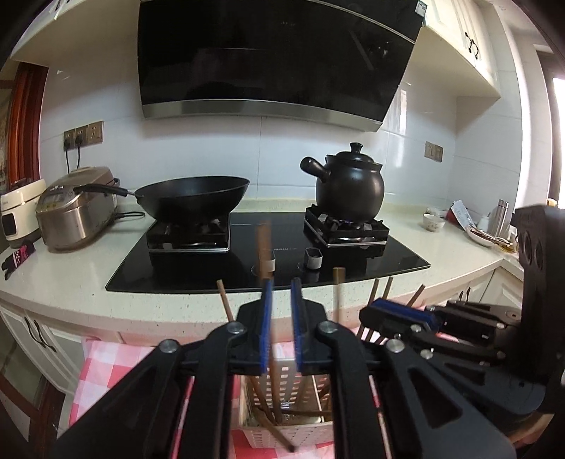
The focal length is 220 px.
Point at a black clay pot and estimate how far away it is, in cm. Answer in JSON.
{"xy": [350, 185], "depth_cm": 55.3}
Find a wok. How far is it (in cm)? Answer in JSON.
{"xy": [193, 200], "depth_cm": 41.7}
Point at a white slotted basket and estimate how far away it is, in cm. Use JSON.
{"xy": [295, 386], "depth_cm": 22.4}
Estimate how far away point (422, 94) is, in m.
0.82
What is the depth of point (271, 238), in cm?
60.6
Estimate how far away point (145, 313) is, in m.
0.30
